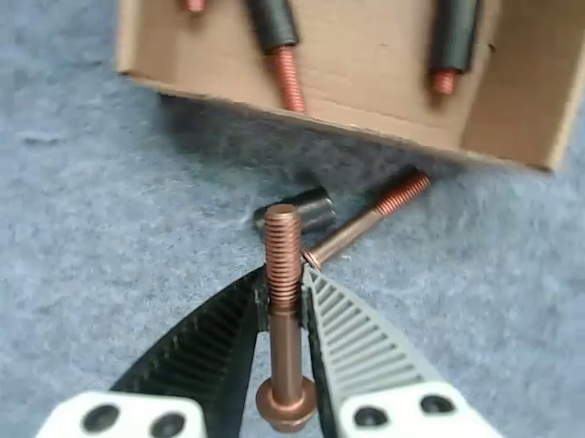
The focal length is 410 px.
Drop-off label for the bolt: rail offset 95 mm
**Question:** depth of the surface at (32, 192) relative to the copper-coloured bolt at (285, 319), how much more
Give it in centimeters. Return JSON.
**Answer:** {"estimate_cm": 6.9}

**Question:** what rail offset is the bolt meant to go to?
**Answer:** The bolt goes at a rail offset of 95 mm.

**Question:** Can you measure the spare bolt at (366, 220) to the copper-coloured bolt at (285, 319) in centimeters? Return JSON.
**Answer:** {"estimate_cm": 8.6}

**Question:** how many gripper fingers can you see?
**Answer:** Two gripper fingers are visible.

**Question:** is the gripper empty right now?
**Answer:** No, it's holding a copper-coloured bolt.

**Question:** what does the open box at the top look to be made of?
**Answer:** It looks like brown cardboard.

